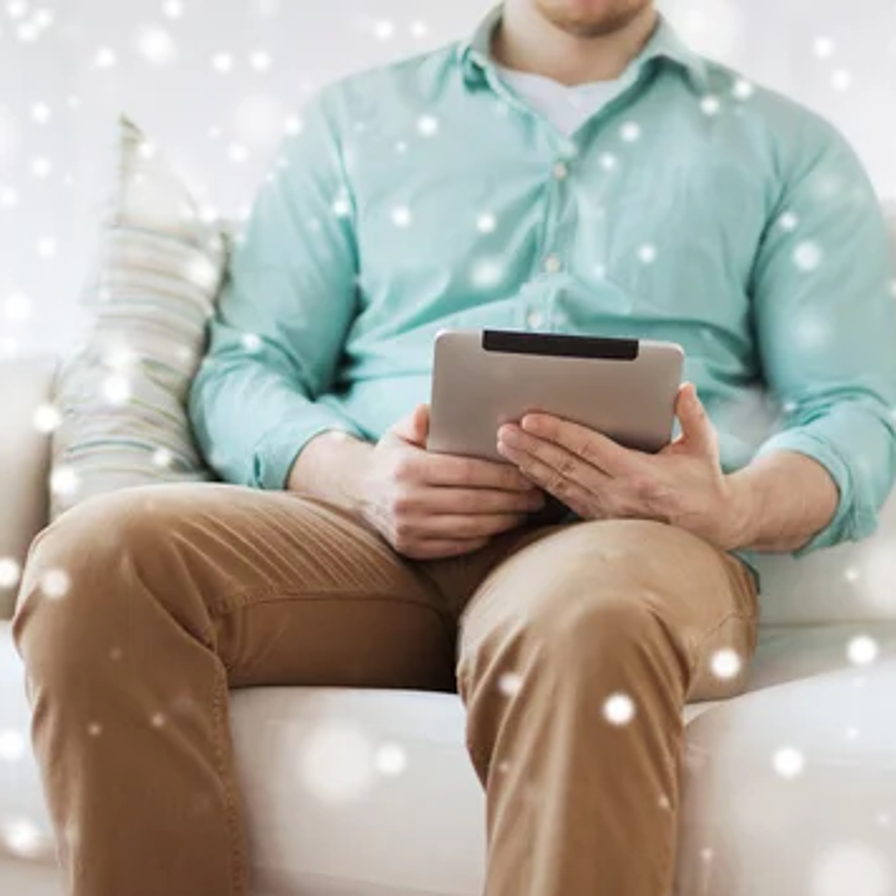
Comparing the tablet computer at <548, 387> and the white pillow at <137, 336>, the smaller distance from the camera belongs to the tablet computer.
